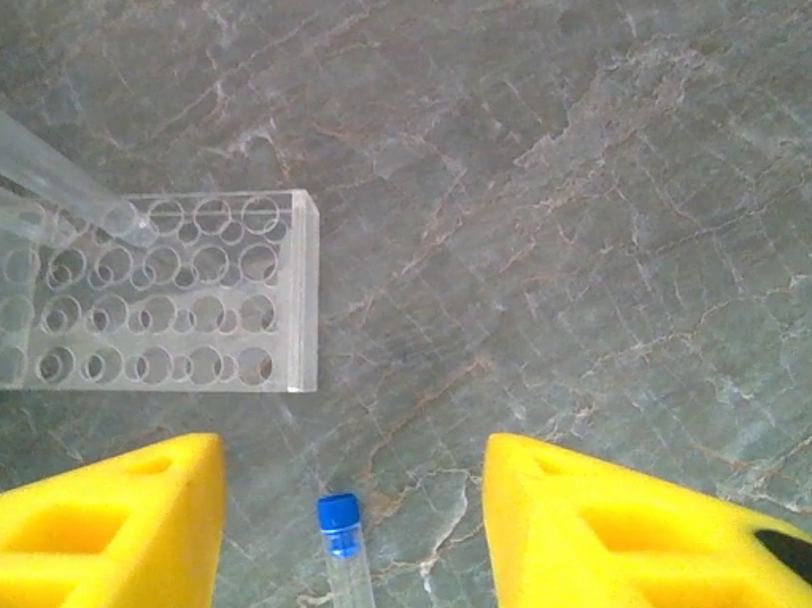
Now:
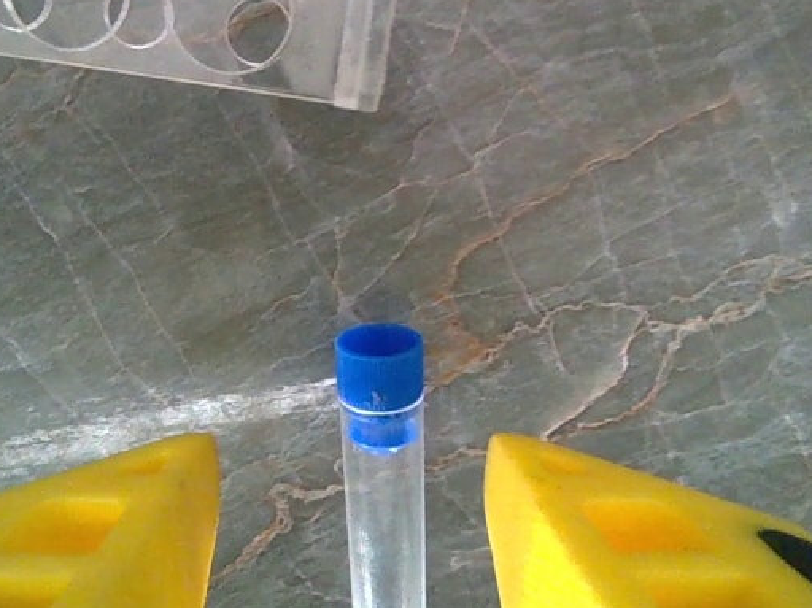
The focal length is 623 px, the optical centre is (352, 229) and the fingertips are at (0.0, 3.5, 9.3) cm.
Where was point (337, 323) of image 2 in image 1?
[320, 496]
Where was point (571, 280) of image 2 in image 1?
[426, 460]
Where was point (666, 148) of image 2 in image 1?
[454, 390]
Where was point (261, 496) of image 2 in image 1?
[293, 604]
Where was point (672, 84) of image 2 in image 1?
[449, 362]
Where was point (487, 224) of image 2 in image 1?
[380, 437]
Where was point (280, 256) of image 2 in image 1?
[290, 465]
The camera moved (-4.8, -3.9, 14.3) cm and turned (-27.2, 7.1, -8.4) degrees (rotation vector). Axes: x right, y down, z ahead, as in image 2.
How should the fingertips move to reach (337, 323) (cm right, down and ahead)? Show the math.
Same point in image 1: (320, 496)
Lens distortion: small
Without the rotation = (320, 496) rotated by (27.2, -7.1, 8.4) degrees = (231, 175)
Shift in y = 175 - 323 = -148 px
Pixels from centre = 175 - 229 = -54 px
Depth = (focal length × move down - pixels from centre × move ahead) / shift = (623 × (-3.9) - (-54) × 14.3) / (-148) = (-2429.7 - (-772.2)) / (-148) = -1657.5 / (-148) = 11.2 cm
Right of the camera = (x - centre x) × depth / focal length = (337 - 352) × 11.2 / 623 = -0.3 cm
Down from the camera = (y - centre y) × depth / focal length = (323 - 229) × 11.2 / 623 = 1.7 cm
From the fingertips = (right, down, depth) - fingertips = (-0.3, 1.7, 11.2) - (0.0, 3.5, 9.3) = (-0.3, -1.8, 1.9) cm
Between the fingers? no
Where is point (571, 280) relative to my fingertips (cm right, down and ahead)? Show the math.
Same point in image 1: (426, 460)
Lens distortion: small
Without the rotation = (426, 460) rotated by (27.2, -7.1, 8.4) degrees = (334, 157)
Shift in x = 334 - 571 = -237 px
Pixels from centre = 334 - 352 = -18 px
Depth = (focal length × move right - pixels from centre × move ahead) / shift = (623 × (-4.8) - (-18) × 14.3) / (-237) = (-2990.4 - (-257.4)) / (-237) = -2733 / (-237) = 11.5 cm
Right of the camera = (x - centre x) × depth / focal length = (571 - 352) × 11.5 / 623 = 4.0 cm
Down from the camera = (y - centre y) × depth / focal length = (280 - 229) × 11.5 / 623 = 0.9 cm
From the fingertips = (right, down, depth) - fingertips = (4.0, 0.9, 11.5) - (0.0, 3.5, 9.3) = (4.0, -2.6, 2.2) cm
Between the fingers? no
